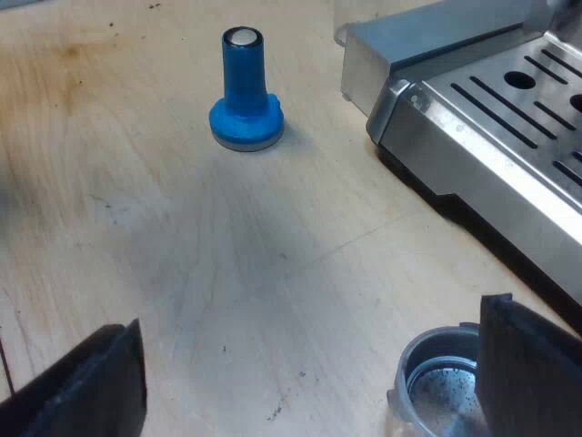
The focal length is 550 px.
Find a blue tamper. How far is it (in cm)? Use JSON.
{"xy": [246, 92], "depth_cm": 35.4}
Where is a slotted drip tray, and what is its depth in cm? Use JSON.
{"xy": [509, 119], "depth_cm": 31.4}
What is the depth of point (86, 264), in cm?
30.5
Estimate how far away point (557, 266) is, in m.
0.275
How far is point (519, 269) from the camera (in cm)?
31.5
